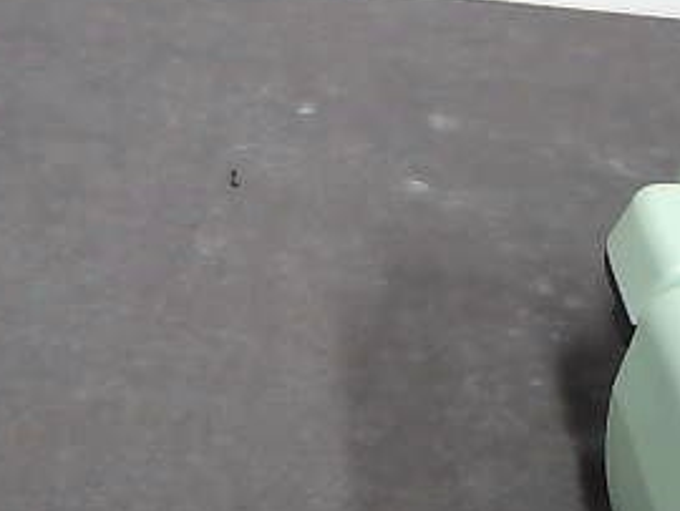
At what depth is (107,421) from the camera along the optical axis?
320mm

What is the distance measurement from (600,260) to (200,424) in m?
0.184

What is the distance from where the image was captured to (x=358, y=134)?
1.681ft

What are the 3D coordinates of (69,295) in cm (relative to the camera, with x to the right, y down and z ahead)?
(-8.9, 1.3, 37.3)

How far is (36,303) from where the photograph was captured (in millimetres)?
366

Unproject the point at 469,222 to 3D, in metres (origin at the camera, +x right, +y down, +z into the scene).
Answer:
(0.051, -0.013, 0.452)

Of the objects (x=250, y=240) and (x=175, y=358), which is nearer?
(x=175, y=358)

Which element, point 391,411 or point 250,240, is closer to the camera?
point 391,411

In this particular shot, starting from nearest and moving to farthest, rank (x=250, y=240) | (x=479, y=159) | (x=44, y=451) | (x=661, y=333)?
1. (x=661, y=333)
2. (x=44, y=451)
3. (x=250, y=240)
4. (x=479, y=159)

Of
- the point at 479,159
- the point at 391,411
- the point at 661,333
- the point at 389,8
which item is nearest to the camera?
the point at 661,333

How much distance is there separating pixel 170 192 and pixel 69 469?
0.540 feet

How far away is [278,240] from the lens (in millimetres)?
422

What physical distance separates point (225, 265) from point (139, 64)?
0.624 ft

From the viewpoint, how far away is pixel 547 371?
1.208 ft

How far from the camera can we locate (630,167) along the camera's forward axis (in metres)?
0.515

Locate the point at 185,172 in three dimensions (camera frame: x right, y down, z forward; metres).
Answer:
(-0.062, -0.033, 0.460)

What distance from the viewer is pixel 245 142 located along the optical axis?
49.1 centimetres

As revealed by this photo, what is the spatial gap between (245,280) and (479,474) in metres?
0.116

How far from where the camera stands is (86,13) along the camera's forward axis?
0.608 meters

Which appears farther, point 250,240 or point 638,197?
point 250,240

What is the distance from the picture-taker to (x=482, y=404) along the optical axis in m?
0.349

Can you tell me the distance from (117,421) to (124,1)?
1.202 feet

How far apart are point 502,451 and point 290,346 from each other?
77mm
